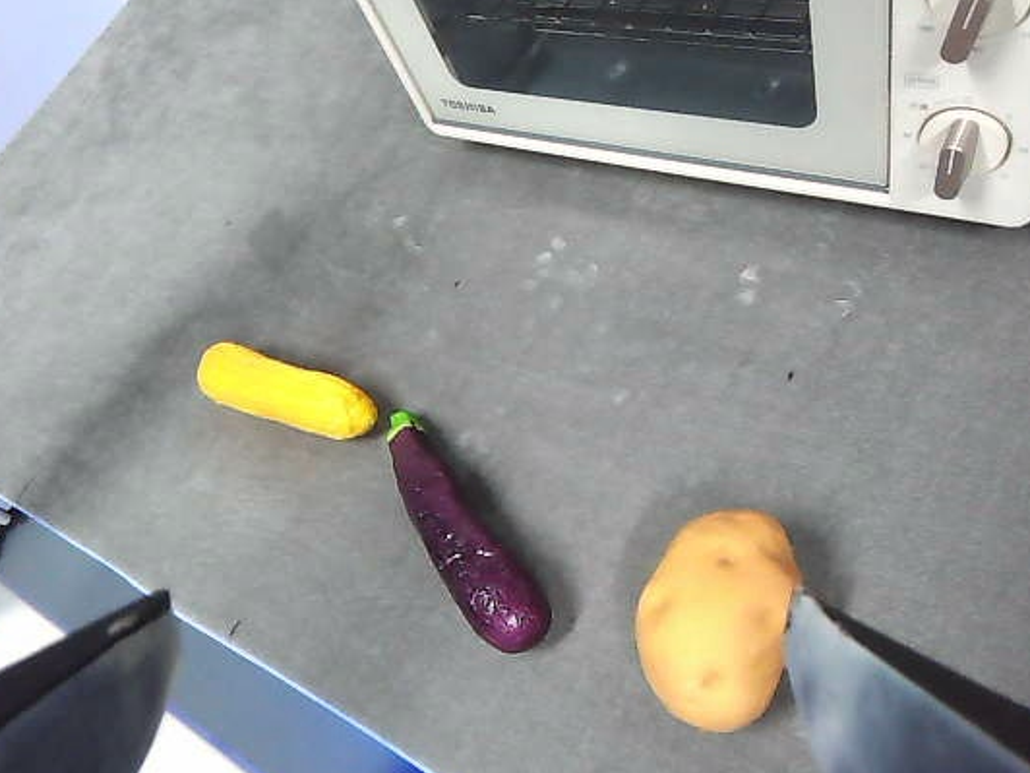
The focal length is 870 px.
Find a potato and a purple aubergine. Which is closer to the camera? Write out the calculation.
Potato: pixel (713, 603), depth: about 34.8 cm
Purple aubergine: pixel (498, 597), depth: about 40.7 cm
Compare the depths: 34.8 < 40.7
Answer: potato
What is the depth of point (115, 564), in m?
0.549
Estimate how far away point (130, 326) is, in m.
0.650
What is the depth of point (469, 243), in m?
0.567
